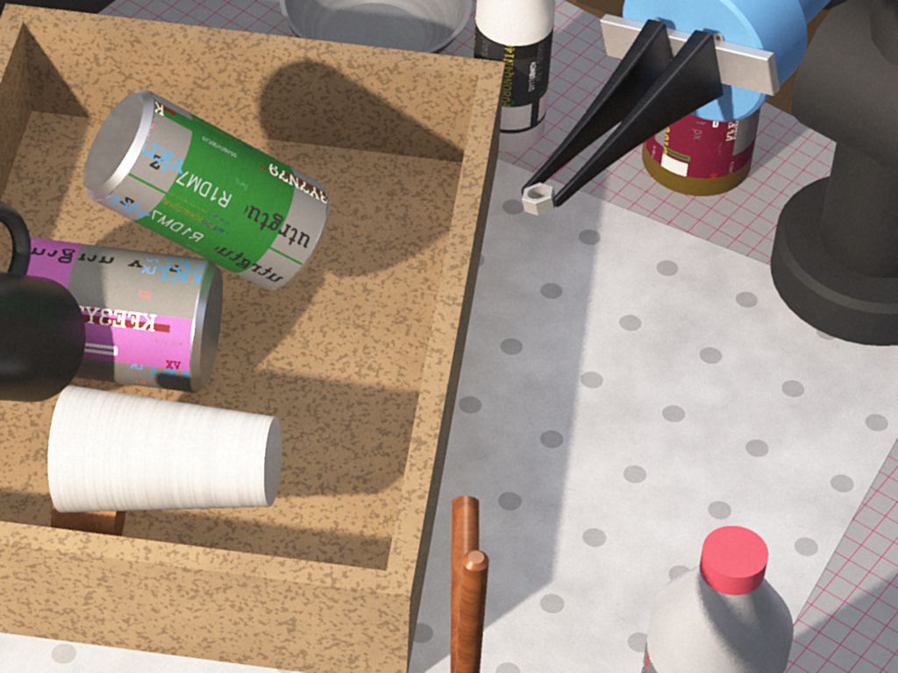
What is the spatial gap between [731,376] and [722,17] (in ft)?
1.228

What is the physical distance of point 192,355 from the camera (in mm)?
1468

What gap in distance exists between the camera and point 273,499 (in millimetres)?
1394

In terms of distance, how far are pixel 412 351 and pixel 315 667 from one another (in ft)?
0.747

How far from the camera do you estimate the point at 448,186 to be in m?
1.637

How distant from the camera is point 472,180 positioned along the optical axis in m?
1.537

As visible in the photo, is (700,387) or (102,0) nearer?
(700,387)

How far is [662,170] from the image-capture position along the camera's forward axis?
1.642 meters

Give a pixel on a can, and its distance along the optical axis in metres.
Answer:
(139, 312), 1.465 metres

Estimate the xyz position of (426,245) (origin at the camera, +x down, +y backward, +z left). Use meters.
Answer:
(-0.053, -1.602, 0.013)

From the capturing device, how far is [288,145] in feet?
5.432

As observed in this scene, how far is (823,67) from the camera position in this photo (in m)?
1.470

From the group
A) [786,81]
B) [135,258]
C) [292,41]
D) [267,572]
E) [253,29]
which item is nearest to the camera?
[267,572]

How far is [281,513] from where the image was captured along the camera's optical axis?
1.460 metres

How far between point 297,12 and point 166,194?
31.0 cm

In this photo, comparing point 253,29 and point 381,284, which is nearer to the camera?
point 381,284

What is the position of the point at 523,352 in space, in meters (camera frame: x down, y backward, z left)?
(0.009, -1.551, -0.042)

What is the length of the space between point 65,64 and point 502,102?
0.863 feet

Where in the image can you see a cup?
(159,455)
